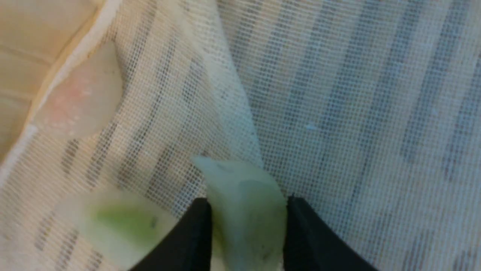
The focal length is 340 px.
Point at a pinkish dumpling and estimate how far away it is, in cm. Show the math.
Position in the image: (80, 102)
Endpoints: (52, 135), (120, 66)
Size in the image = sqrt((120 - 52)^2 + (135 - 66)^2) = 97 px
Real size ≈ 3.7 cm
Depth = focal length * real size / size in the image = 340 * 3.7 / 97 = 13.0 cm
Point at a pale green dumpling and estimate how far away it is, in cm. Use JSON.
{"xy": [238, 184], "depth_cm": 11.5}
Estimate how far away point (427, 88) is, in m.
0.11
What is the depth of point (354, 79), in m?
0.11
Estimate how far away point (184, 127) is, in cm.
12.1
